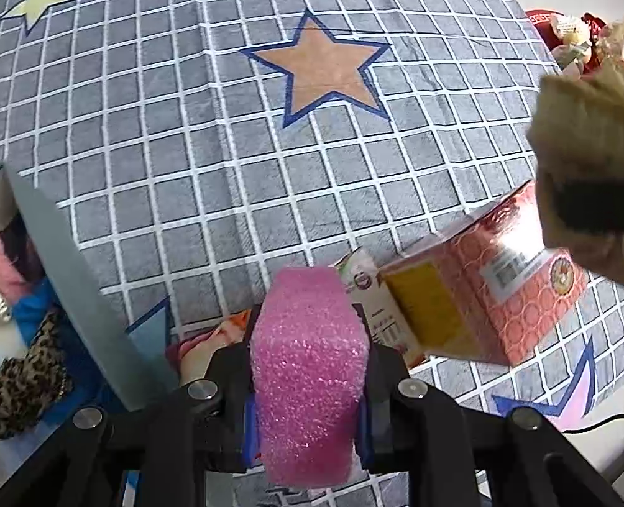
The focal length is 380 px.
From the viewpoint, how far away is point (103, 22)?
317 mm

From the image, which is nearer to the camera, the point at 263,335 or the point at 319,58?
the point at 263,335

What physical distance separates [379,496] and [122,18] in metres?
0.531

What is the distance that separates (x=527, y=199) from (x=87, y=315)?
0.887 feet

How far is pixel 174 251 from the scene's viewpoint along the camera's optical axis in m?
0.292

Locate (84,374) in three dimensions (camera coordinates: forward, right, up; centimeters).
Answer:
(24.2, -17.0, -9.6)

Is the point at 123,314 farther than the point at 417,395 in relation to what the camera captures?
Yes

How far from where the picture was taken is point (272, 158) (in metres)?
0.320

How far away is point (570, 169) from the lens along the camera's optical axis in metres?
0.115

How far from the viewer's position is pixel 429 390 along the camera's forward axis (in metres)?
0.082

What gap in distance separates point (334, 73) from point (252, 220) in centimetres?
17.1

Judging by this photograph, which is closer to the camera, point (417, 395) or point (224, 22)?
point (417, 395)

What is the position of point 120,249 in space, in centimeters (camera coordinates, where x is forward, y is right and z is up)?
(28.5, -15.7, 0.1)

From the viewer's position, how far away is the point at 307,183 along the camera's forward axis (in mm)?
321

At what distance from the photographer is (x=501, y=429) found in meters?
0.072

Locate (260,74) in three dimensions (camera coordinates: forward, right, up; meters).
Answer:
(0.333, -0.049, 0.169)

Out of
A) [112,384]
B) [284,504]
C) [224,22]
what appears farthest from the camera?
[224,22]

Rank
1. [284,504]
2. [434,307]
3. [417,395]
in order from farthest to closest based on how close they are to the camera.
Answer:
1. [284,504]
2. [434,307]
3. [417,395]

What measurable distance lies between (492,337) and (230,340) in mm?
150

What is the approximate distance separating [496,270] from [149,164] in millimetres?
277

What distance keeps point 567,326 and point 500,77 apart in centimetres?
29.6

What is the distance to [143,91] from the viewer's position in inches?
12.29

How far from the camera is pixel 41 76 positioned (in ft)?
0.966
